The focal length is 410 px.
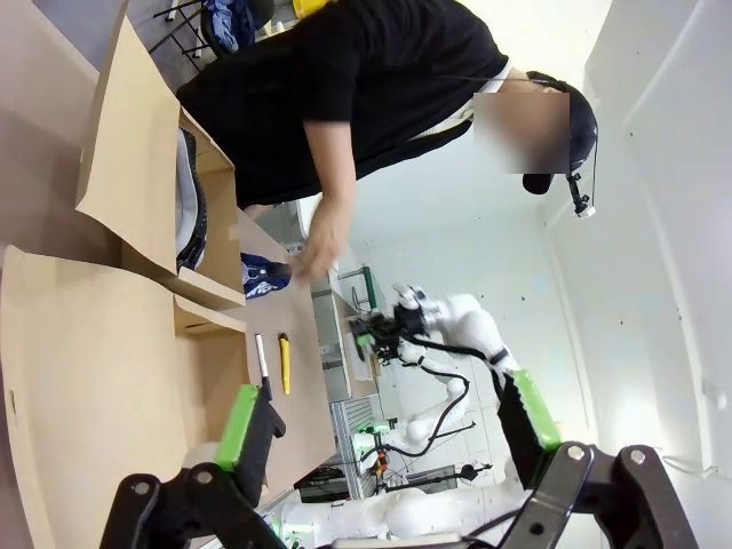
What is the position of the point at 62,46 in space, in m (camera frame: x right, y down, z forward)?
(-0.361, -0.279, 0.339)

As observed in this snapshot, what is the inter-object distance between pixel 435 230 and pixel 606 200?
1.71 meters

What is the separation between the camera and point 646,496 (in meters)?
0.07

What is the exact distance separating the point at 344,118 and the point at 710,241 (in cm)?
213.6

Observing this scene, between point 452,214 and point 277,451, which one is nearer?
point 277,451

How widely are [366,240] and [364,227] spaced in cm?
20.0

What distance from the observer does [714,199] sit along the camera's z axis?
1579 millimetres

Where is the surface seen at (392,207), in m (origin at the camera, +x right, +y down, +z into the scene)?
(0.244, -0.654, 3.677)

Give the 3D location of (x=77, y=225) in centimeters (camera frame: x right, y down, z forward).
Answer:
(-31.0, -5.9, 36.9)

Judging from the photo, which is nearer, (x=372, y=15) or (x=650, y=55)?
(x=372, y=15)

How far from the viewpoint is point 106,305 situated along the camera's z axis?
304mm

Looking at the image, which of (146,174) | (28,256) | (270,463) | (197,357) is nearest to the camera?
(28,256)

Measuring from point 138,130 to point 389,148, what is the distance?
555mm

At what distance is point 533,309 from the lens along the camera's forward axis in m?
3.60

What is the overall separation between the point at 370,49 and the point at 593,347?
3279 mm

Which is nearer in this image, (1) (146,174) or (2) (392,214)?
(1) (146,174)

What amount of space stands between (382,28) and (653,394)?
2.78m

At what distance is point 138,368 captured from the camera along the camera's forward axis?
324 mm

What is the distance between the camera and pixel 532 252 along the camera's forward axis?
382.2 cm

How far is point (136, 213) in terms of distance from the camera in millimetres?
339

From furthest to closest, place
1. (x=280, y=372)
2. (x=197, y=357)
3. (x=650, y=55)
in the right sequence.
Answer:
(x=650, y=55), (x=280, y=372), (x=197, y=357)

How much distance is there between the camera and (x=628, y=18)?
1.87 meters

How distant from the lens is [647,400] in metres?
2.31
